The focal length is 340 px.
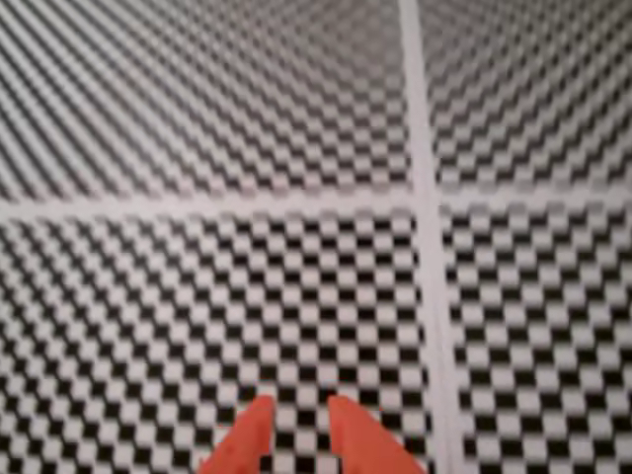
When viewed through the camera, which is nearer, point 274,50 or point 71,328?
point 71,328

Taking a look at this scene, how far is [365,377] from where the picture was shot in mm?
110

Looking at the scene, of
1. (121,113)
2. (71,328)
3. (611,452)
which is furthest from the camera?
(121,113)

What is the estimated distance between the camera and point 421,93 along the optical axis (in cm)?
14.4

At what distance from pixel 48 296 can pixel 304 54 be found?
0.472 ft

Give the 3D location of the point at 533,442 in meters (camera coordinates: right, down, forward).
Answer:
(0.065, 0.059, 0.101)

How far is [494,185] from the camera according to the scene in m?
0.13

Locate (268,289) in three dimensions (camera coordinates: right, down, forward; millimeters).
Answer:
(-17, 17, 123)

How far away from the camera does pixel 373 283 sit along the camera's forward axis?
0.12 m

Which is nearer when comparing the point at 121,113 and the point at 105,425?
the point at 105,425

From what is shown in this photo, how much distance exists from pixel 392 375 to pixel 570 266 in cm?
7.1

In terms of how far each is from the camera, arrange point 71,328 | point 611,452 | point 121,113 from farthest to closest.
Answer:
1. point 121,113
2. point 71,328
3. point 611,452

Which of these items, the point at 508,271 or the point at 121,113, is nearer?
the point at 508,271

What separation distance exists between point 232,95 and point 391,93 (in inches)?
2.73

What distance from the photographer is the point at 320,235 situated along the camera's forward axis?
5.02 inches

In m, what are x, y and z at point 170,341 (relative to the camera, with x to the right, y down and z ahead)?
(-0.050, 0.035, 0.120)

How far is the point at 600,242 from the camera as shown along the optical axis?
0.12 meters

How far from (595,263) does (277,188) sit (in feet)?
0.38

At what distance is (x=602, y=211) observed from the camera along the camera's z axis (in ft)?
0.40

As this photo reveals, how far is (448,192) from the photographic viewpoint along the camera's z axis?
129 mm

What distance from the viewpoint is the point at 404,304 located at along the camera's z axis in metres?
0.12

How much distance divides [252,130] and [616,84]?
152mm

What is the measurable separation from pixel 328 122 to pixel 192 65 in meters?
0.07
